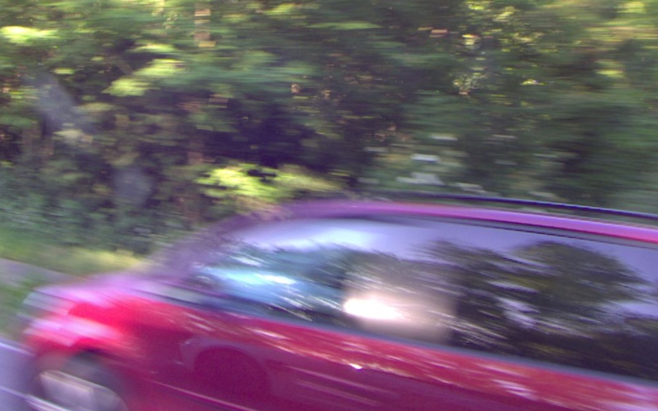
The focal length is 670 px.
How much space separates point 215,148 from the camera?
13.2m

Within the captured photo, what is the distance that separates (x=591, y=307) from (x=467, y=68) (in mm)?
9513

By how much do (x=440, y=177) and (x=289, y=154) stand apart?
3.98 meters

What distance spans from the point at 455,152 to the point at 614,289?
32.2 ft

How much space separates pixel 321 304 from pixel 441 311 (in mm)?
1731

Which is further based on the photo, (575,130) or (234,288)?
(575,130)

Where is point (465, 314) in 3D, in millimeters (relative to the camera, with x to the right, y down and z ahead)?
(582, 458, 3091)

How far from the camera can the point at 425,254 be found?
2838mm

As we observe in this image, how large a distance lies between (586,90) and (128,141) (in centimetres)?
923

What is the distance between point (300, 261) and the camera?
4461 mm

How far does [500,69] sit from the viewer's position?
10730mm

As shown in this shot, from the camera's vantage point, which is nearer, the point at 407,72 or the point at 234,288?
the point at 234,288

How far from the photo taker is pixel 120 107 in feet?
43.8

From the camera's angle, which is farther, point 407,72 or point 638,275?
point 407,72

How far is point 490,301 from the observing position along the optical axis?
272cm

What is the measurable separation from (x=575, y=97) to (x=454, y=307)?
409 inches

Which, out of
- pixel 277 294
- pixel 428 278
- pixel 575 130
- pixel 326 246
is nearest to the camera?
pixel 428 278

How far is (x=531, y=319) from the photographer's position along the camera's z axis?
272 cm

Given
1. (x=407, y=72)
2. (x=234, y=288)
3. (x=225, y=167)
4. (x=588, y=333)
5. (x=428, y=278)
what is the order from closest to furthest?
1. (x=588, y=333)
2. (x=428, y=278)
3. (x=234, y=288)
4. (x=407, y=72)
5. (x=225, y=167)

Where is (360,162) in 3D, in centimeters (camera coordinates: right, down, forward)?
(56, -80, 1327)

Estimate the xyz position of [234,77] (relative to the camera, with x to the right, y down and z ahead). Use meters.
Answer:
(-1.34, -1.74, 9.31)

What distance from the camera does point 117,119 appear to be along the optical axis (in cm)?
1558

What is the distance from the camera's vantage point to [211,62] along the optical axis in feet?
35.7
